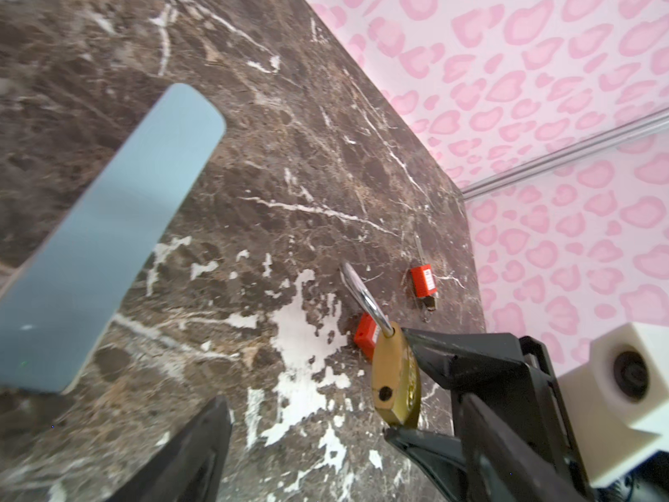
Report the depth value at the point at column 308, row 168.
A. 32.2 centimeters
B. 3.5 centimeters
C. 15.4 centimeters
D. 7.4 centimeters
A
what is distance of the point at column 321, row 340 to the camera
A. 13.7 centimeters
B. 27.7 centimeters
B
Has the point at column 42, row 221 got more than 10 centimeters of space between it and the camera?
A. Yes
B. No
A
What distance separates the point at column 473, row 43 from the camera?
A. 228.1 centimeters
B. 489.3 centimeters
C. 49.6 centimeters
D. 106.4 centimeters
C
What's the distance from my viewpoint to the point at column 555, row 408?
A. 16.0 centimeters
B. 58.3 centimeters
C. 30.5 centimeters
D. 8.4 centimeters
A
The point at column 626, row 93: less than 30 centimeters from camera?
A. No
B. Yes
A
